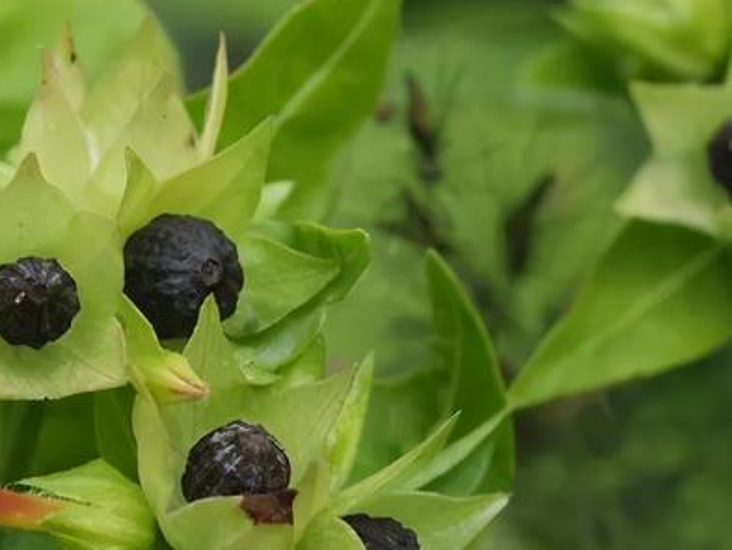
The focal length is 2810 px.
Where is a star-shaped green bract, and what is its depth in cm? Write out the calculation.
Location: (77, 254)
Opposite edges: (21, 165), (54, 398)
Size in pixels = sqrt((54 - 21)^2 + (398 - 165)^2) = 235 px
Actual size ≈ 1.7 cm
Depth = focal length * actual size / size in pixels = 2810 * 1.7 / 235 = 20.3 cm
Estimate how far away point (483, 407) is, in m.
0.223
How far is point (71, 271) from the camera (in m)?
0.198
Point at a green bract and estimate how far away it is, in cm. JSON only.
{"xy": [226, 517], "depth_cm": 19.2}
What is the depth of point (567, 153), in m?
0.277
